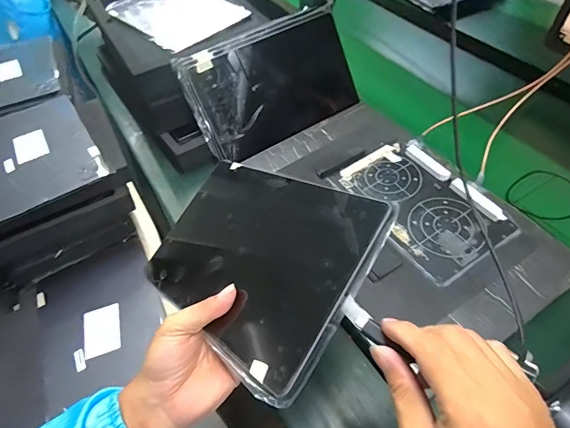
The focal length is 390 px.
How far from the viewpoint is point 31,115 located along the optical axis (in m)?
0.630

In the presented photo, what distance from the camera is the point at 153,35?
67.3 cm

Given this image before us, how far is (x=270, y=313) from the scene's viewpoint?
0.317 meters

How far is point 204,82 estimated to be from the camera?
21.63 inches

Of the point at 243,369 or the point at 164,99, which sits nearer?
the point at 243,369

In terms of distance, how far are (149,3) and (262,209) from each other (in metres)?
0.596

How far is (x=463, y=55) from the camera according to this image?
0.816 m

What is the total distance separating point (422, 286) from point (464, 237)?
0.086m

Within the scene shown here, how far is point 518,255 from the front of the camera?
0.442m

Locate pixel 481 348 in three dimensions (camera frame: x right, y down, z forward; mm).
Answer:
(120, 82, 237)

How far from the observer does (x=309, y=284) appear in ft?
1.011

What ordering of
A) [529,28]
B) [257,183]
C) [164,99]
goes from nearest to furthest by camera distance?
[257,183] < [164,99] < [529,28]

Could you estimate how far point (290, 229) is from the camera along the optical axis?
1.153 ft

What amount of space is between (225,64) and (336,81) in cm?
18.3

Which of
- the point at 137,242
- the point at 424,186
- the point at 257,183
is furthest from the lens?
the point at 137,242

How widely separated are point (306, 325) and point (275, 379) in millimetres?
44

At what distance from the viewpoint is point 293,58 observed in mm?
603

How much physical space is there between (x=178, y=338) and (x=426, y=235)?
1.008 ft

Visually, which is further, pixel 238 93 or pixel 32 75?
pixel 32 75

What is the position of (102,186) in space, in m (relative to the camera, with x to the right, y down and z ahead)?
(-0.261, -0.040, 0.556)

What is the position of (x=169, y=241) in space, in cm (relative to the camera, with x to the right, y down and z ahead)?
(-13.4, 3.2, 45.0)

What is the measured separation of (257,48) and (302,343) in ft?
1.479

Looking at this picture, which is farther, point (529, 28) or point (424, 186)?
point (529, 28)
